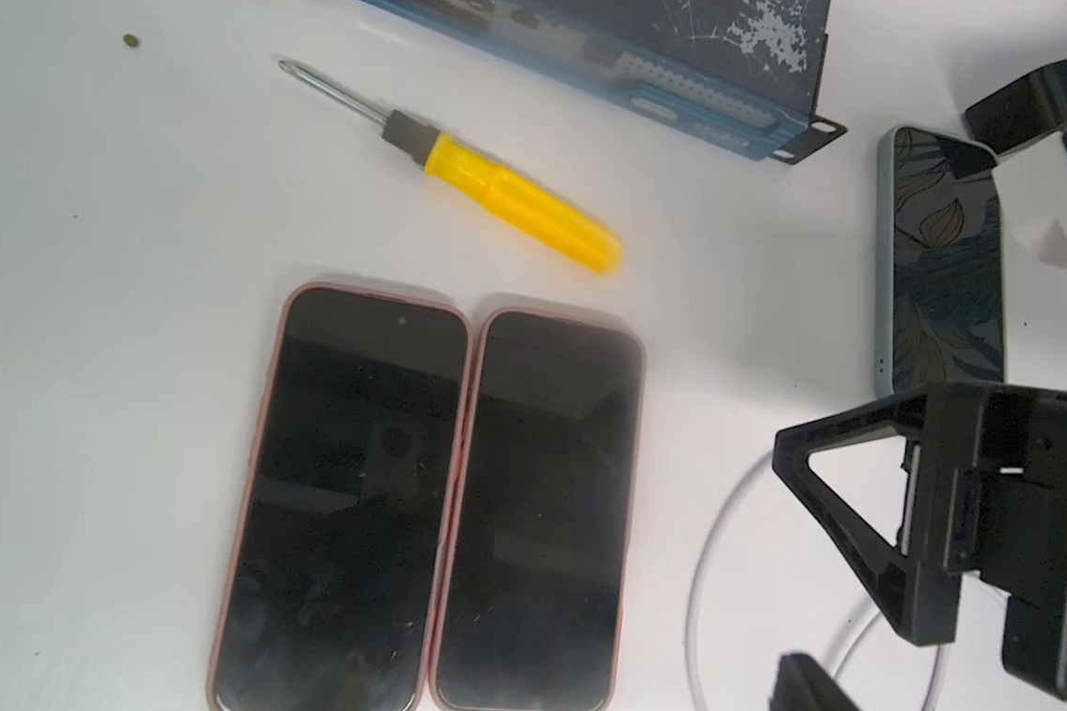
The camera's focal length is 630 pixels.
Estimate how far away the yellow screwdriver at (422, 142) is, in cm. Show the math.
Physical span ~ 16.5 cm
Opposite edges: (284, 60), (621, 262)
Span in pixels = sqrt((621 - 284)**2 + (262 - 60)**2) = 393 px
Distance from the camera = focal length * physical span / span in pixels = 630 * 16.5 / 393 = 26.5 cm
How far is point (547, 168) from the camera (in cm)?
29.2
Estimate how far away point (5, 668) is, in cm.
20.8
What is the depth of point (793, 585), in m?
0.290
